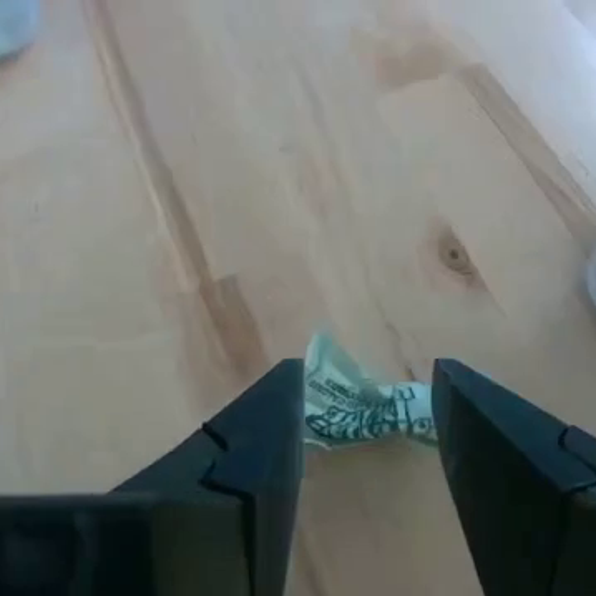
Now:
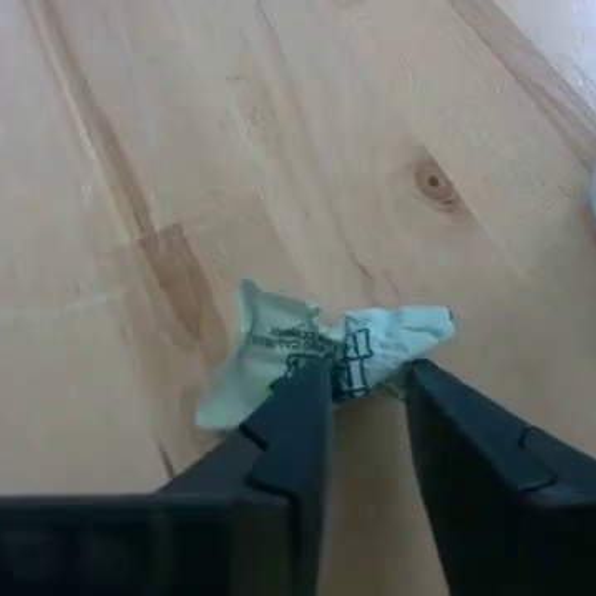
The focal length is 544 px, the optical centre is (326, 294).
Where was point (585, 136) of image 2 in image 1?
[584, 224]
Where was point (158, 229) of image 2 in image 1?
[215, 279]
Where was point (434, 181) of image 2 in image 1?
[454, 254]
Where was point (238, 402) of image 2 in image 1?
hidden
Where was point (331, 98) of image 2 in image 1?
[368, 174]
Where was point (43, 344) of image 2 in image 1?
[111, 373]
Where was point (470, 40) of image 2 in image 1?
[490, 132]
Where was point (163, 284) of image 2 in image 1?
[217, 327]
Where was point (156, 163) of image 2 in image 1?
[214, 220]
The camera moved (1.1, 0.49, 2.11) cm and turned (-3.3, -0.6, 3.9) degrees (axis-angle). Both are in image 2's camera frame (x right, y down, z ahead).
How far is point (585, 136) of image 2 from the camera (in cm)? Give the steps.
Same point in image 1: (584, 224)
Lens distortion: small
Corrected for the turn = (584, 224) rotated by (3.3, 0.6, -3.9) degrees = (587, 174)
Disparity in y = 174 − 136 = 38 px
Pixels from centre = 174 − 294 = -120 px
Depth = (focal length × move down − pixels from centre × move ahead) / disparity = (544 × 0.49 − (-120) × 2.11) / 38 = (266.56 − (-253.2)) / 38 = 519.76 / 38 = 13.7 cm
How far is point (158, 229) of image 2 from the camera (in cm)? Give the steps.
Same point in image 1: (215, 279)
Lens distortion: small
Corrected for the turn = (215, 279) rotated by (3.3, 0.6, -3.9) degrees = (219, 255)
Disparity in x = 219 − 158 = 61 px
Pixels from centre = 219 − 326 = -107 px
Depth = (focal length × move right − pixels from centre × move ahead) / disparity = (544 × 1.1 − (-107) × 2.11) / 61 = (598.4 − (-225.77)) / 61 = 824.17 / 61 = 13.5 cm
